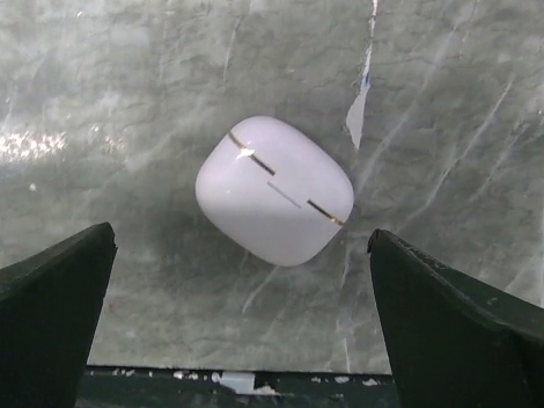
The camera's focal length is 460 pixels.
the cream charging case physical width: 2 in
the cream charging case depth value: 6 in
